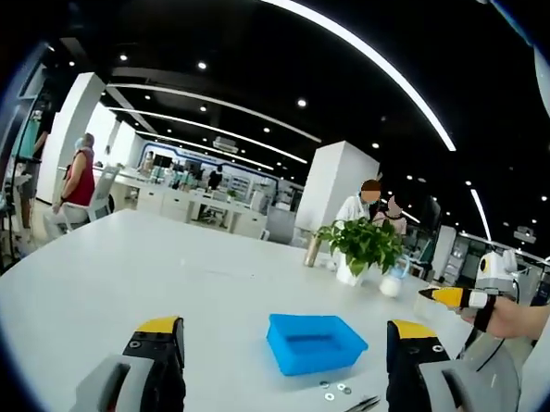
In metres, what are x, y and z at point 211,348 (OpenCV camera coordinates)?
(-0.111, 0.231, 0.248)

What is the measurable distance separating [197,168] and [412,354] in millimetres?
5550

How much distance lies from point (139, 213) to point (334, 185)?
284.5cm

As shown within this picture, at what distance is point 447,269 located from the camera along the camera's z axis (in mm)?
3663

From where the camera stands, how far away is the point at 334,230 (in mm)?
837

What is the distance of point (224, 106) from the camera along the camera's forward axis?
353.2 cm

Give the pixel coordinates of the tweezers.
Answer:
(353,410)

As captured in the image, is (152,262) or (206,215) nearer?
(152,262)

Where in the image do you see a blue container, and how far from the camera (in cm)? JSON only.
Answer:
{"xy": [315, 342], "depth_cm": 33.2}

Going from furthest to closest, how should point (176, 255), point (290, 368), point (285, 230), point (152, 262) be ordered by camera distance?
point (285, 230) → point (176, 255) → point (152, 262) → point (290, 368)

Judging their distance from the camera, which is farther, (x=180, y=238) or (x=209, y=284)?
(x=180, y=238)

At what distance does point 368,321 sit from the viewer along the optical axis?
46.0 centimetres

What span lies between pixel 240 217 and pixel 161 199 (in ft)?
3.984

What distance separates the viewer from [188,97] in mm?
3297

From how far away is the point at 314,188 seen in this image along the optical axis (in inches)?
140.95

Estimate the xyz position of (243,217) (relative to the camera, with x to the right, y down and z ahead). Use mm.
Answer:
(-482, 164, 2925)

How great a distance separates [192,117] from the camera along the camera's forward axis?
13.942 feet

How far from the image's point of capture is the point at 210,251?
738mm

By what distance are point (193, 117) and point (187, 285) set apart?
4.888 m
